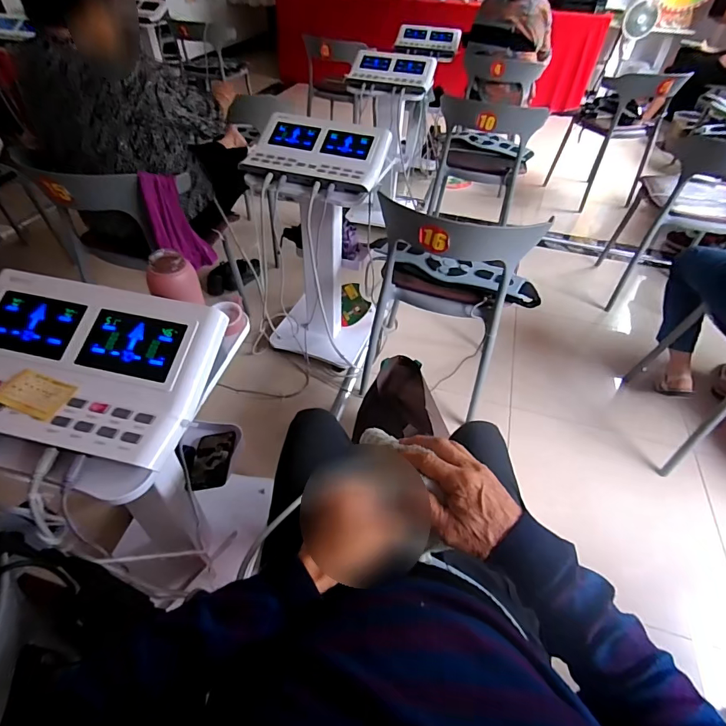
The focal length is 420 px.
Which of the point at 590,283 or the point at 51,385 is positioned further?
the point at 590,283

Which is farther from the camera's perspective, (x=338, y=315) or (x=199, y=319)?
(x=338, y=315)

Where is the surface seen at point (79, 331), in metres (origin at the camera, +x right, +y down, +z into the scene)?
(-0.398, -0.044, 0.591)

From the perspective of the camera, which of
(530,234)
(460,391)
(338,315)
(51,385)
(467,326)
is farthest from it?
(467,326)

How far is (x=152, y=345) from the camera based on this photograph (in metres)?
0.575

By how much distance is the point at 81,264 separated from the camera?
1365 mm

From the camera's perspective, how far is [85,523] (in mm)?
1034

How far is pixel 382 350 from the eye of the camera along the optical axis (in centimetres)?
163.0

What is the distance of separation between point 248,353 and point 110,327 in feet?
3.190

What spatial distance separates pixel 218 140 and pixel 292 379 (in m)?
1.108

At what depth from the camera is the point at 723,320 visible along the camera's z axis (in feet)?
3.815

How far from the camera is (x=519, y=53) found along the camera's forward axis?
2.248 m

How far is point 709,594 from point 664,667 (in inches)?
45.36

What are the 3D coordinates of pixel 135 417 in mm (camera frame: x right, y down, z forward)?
(-289, 69, 534)

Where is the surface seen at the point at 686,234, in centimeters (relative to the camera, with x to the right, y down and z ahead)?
(175.4, -69.8, 227.6)

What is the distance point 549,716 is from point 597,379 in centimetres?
171.8

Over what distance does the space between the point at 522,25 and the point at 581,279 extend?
1.334 meters

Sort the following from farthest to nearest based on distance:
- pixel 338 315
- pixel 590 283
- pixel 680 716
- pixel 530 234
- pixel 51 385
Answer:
1. pixel 590 283
2. pixel 338 315
3. pixel 530 234
4. pixel 51 385
5. pixel 680 716

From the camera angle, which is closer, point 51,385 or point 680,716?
point 680,716

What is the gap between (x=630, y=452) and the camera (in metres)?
1.385

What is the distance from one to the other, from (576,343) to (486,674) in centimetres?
182.9

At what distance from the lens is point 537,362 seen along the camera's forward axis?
1628 mm

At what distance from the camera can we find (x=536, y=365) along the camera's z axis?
1.623m
